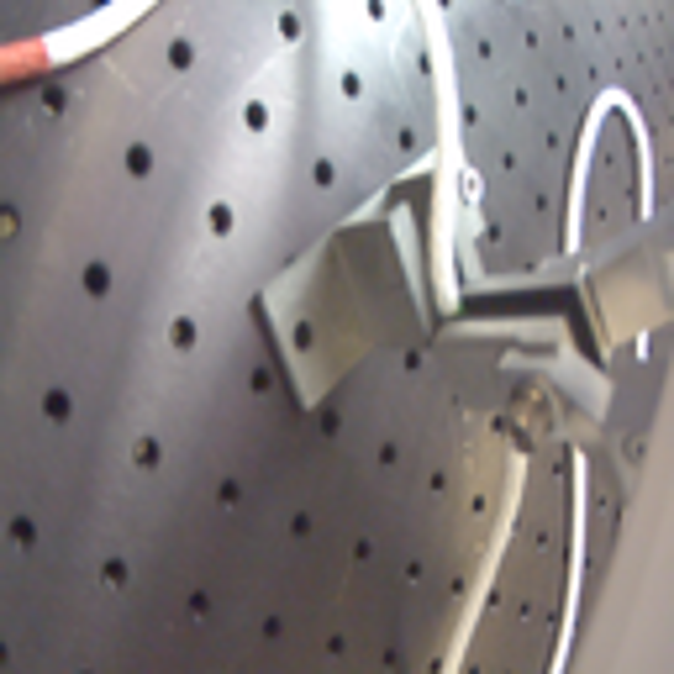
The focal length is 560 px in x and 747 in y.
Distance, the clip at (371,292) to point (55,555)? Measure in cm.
10.1
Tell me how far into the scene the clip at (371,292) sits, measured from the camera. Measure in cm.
15.8
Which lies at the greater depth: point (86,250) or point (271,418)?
point (271,418)
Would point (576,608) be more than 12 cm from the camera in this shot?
Yes
